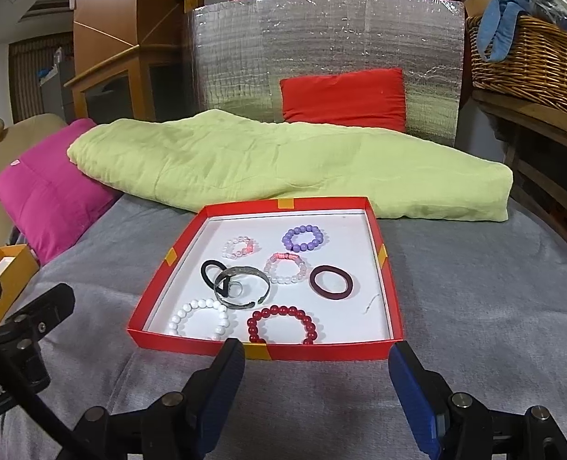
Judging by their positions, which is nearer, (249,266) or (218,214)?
(249,266)

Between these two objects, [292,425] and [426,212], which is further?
[426,212]

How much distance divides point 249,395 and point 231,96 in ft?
3.443

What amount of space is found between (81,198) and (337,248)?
0.551 meters

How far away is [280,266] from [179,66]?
103.5 centimetres

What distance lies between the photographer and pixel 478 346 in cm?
21.5

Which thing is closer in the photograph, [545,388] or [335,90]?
[545,388]

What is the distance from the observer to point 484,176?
38.3 centimetres

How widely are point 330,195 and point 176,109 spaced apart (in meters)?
0.867

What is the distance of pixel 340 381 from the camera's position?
20.9 centimetres

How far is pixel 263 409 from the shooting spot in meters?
0.194

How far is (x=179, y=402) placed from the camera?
6.9cm

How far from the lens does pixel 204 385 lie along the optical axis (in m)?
0.080

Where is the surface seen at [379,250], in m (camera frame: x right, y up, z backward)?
(0.115, -0.023, -0.327)

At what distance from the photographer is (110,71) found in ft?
2.592

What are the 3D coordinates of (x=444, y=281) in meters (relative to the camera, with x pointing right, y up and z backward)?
(0.195, -0.059, -0.302)

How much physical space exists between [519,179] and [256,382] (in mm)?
1130

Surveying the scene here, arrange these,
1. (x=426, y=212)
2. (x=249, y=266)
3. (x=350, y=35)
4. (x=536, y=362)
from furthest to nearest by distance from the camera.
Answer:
(x=350, y=35), (x=426, y=212), (x=249, y=266), (x=536, y=362)

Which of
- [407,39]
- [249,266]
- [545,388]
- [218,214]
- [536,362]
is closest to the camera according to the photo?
[545,388]

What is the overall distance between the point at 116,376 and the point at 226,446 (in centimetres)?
14.3

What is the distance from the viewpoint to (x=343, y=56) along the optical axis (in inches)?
32.87

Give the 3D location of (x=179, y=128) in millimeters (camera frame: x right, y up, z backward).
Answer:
(-267, 264, -666)

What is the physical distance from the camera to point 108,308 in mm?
315
